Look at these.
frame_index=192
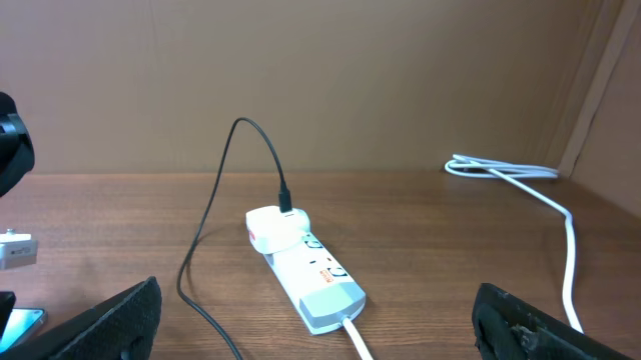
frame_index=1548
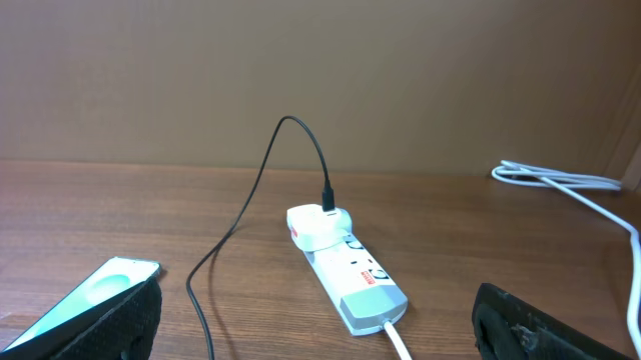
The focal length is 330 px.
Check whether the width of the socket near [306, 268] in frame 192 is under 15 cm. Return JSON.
{"value": true}
